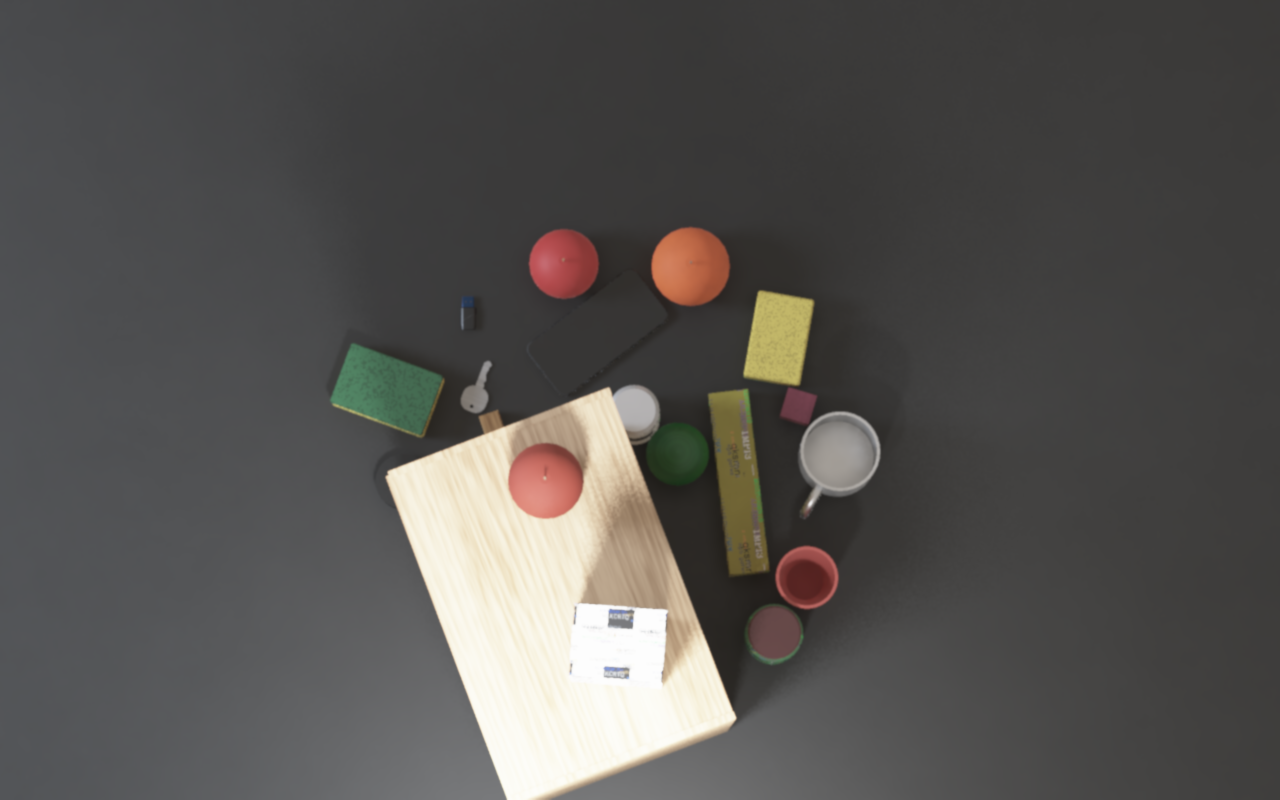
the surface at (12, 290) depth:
5.75 meters
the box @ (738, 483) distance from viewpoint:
5.69 meters
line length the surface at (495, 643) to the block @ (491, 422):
0.63 meters
